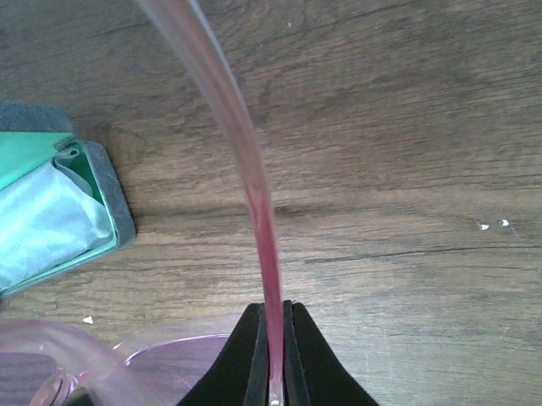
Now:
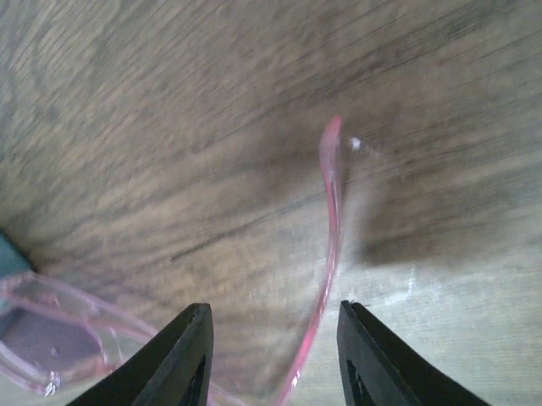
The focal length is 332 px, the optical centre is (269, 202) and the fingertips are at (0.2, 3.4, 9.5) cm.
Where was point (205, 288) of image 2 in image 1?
[323, 295]
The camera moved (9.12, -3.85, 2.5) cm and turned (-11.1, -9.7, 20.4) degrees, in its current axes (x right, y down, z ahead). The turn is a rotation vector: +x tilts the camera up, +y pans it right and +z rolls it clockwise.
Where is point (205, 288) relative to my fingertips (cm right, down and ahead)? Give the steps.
In image 1: (323, 295)
Lens distortion: small
Without the rotation = (323, 295) rotated by (11.1, 9.7, -20.4) degrees = (398, 198)
Shift in x = 398 − 205 = 193 px
Pixels from centre = 398 − 269 = 129 px
Depth = (focal length × move right − pixels from centre × move ahead) ÷ shift = (332 × 9.12 − 129 × 2.5) ÷ 193 = (3027.84 − 322.5) ÷ 193 = 2705.34 ÷ 193 = 14.0 cm
Right of the camera = (x − centre x) × depth ÷ focal length = (205 − 269) × 14.0 ÷ 332 = -2.7 cm
Down from the camera = (y − centre y) × depth ÷ focal length = (288 − 202) × 14.0 ÷ 332 = 3.6 cm
Offset = (right, down, depth) − fingertips = (-2.7, 3.6, 14.0) − (0.2, 3.4, 9.5) = (-2.9, 0.2, 4.5) cm
If I closed now, would that point be between the fingertips? no
